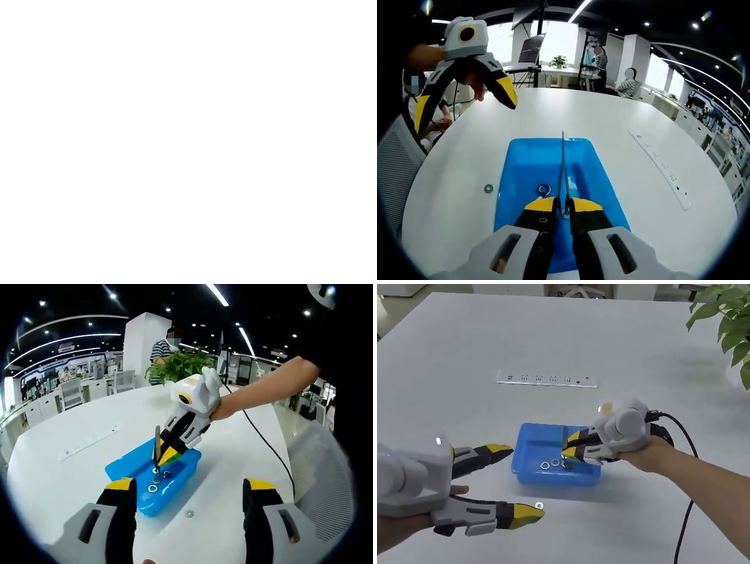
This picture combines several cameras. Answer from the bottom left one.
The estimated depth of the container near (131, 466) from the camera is 0.24 m.
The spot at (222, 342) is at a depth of 1.60 m.
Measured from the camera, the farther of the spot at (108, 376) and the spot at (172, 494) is the spot at (108, 376).
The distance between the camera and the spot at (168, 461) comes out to 0.22 m.
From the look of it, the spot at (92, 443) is 0.31 m from the camera.
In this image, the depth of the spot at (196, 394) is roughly 0.19 m.
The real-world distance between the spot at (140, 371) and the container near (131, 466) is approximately 3.09 m.
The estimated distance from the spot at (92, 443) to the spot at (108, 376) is 2.86 m.
